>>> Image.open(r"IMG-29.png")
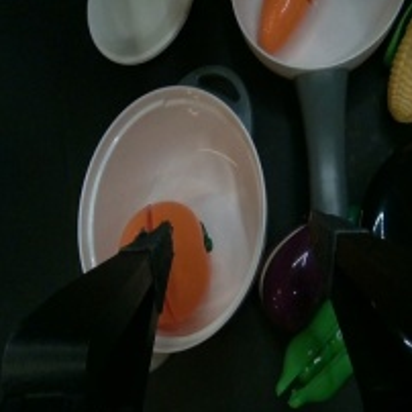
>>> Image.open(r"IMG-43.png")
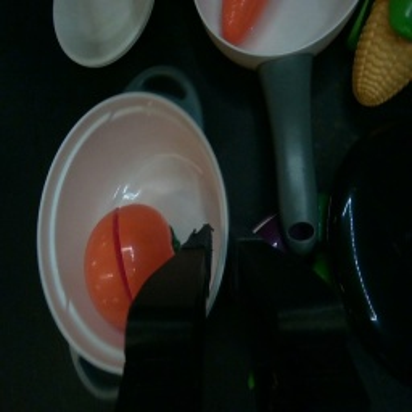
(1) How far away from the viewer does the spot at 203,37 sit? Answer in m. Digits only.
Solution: 0.205
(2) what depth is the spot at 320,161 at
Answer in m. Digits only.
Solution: 0.168
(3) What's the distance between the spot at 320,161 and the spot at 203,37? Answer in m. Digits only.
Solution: 0.118
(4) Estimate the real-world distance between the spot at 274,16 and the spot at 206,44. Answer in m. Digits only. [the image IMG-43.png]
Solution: 0.054
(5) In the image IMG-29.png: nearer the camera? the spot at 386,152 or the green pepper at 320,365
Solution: green pepper at 320,365
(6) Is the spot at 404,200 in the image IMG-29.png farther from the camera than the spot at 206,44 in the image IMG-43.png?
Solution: nope
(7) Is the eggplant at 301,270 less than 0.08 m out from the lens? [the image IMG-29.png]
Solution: nope
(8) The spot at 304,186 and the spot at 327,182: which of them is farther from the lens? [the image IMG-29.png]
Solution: spot at 304,186
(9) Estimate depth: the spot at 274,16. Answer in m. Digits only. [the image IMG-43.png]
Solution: 0.183
